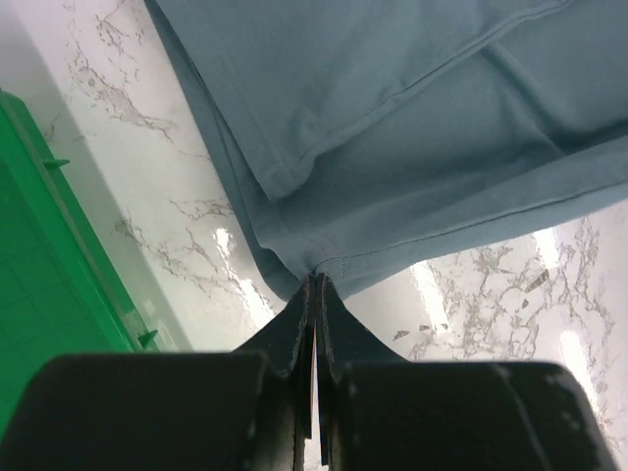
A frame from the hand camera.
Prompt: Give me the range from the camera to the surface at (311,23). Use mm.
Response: I'd say 255 mm.

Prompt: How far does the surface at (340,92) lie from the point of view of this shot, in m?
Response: Somewhere near 0.266 m.

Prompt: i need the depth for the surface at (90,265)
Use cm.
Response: Roughly 20.7 cm.

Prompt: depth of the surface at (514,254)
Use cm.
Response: Looks like 31.4 cm.

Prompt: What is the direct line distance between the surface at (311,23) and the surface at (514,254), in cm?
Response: Around 23.6 cm, point to point.

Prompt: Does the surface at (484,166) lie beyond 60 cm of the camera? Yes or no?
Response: no

